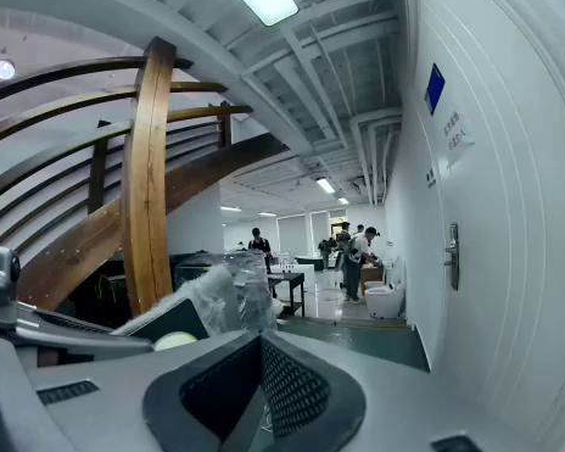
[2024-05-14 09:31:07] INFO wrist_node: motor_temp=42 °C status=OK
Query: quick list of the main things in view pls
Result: White door, wooden post and curved rails, plastic-wrapped items, people, dark table, ceiling lights
Query: Estimate the extra distance from the camera to pixel (315, 217) compared with the spot near (206, 296).
Result: It's 4.61 meters farther away.
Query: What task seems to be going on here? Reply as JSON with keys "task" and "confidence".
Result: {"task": "unclear; the gripper isn't visibly holding anything, and people are standing around in the room ahead", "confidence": "low"}
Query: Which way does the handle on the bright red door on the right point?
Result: The door on the right is white, not red, and its metal handle looks to point down.
Query: Judging from the image, how far is pixel (315, 217) from pixel (431, 256)?
Result: Around 3.58 meters, point to point.
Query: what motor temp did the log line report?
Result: The log line reported a motor temp of 42 °C.
